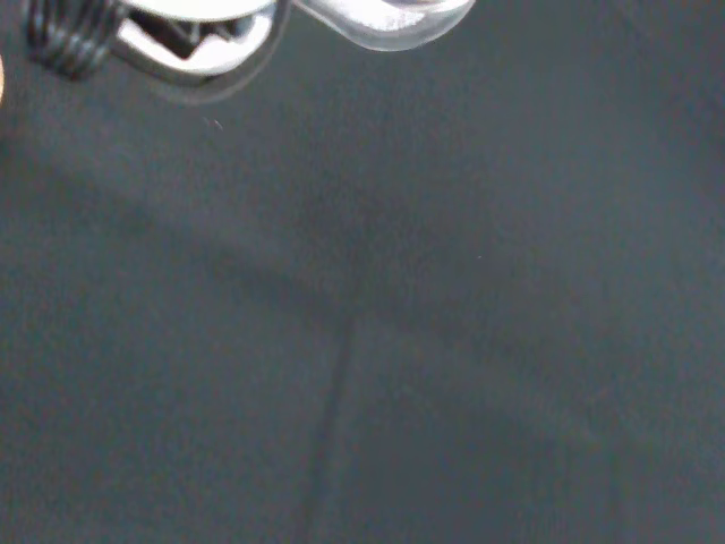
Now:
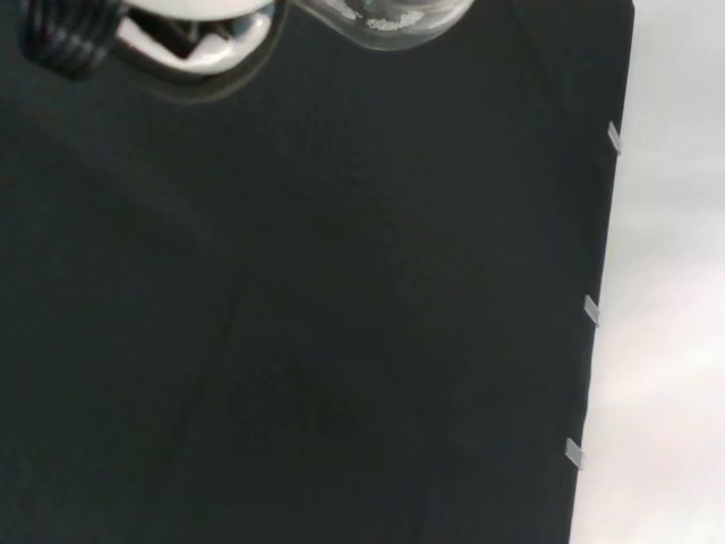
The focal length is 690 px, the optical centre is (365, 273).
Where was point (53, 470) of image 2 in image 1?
[198, 526]
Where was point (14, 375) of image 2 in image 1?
[140, 436]
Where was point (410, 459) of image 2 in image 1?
[590, 465]
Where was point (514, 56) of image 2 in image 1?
[596, 21]
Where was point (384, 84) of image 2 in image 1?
[457, 82]
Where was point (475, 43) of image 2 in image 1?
[547, 19]
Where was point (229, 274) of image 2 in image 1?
[336, 301]
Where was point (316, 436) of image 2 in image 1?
[472, 454]
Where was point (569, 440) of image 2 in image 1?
out of view
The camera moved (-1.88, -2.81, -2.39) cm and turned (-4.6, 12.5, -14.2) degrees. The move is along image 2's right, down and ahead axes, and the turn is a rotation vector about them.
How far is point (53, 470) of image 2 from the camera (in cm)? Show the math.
Match in image 1: (198, 526)
Lens distortion: small
Without the rotation = (198, 526) rotated by (4.6, -12.5, 14.2) degrees = (-21, 414)
Parallax in x = -21 - 53 = -74 px
Pixels from centre = -21 - 365 = -386 px
Depth = (focal length · move right - pixels from centre · move ahead) / parallax = (690 · (-1.88) - (-386) · (-2.39)) / (-74) = (-1297.2 - 922.54) / (-74) = -2219.74 / (-74) = 30.0 cm
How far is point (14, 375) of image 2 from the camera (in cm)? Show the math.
Match in image 1: (140, 436)
Lens distortion: small
Without the rotation = (140, 436) rotated by (4.6, -12.5, 14.2) degrees = (-68, 308)
Parallax in x = -68 - 14 = -82 px
Pixels from centre = -68 - 365 = -433 px
Depth = (focal length · move right - pixels from centre · move ahead) / parallax = (690 · (-1.88) - (-433) · (-2.39)) / (-82) = (-1297.2 - 1034.87) / (-82) = -2332.07 / (-82) = 28.4 cm
